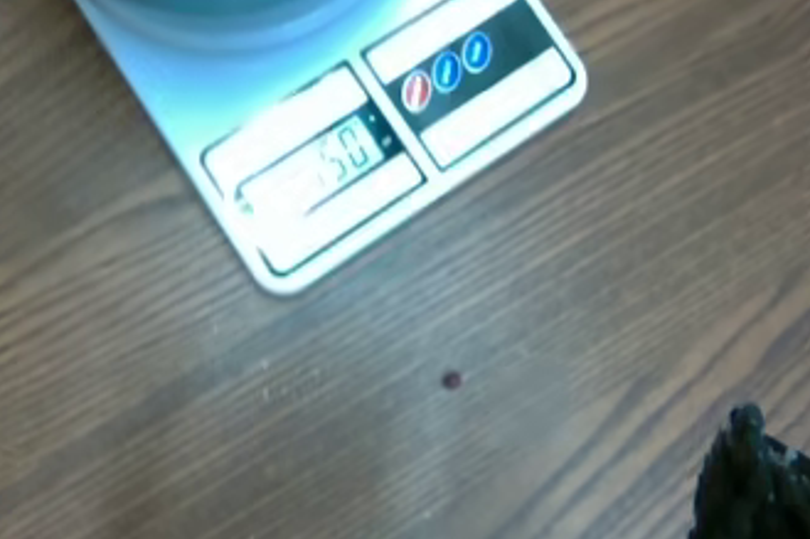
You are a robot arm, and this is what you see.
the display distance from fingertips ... 21.2 cm.
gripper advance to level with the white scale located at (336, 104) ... 21.6 cm.
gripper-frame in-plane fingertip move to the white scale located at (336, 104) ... Right by 0.1 cm, down by 3.5 cm.
